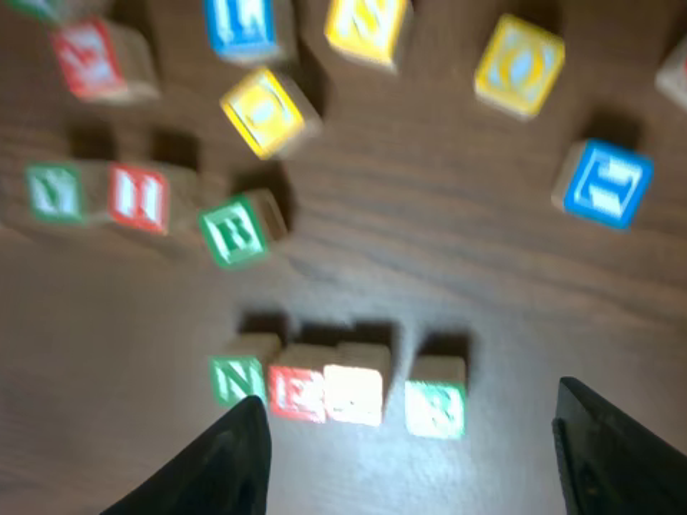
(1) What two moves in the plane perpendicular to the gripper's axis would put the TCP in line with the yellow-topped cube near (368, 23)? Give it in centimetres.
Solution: left 1.4 centimetres, up 7.9 centimetres
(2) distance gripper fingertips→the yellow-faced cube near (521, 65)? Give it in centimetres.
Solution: around 16.1 centimetres
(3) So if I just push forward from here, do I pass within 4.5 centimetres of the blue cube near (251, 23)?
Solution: no
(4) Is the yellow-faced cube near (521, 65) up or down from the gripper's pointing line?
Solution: up
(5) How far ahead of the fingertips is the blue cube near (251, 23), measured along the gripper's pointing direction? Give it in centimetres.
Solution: around 15.9 centimetres
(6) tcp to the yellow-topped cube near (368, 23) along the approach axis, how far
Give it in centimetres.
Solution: around 15.2 centimetres
